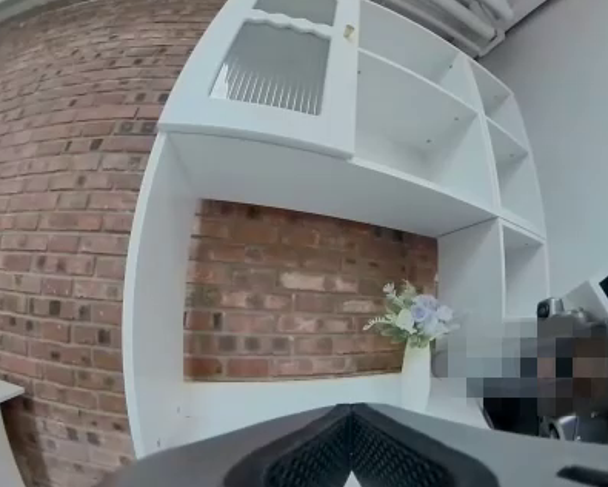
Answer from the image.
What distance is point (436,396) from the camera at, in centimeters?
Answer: About 50.3 cm
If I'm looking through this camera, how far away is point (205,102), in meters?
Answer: About 0.338 m
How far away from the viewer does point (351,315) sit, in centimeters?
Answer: About 64.6 cm
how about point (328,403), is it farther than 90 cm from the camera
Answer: Nope
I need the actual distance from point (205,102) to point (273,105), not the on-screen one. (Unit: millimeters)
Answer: About 103 mm
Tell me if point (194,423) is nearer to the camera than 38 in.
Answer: Yep
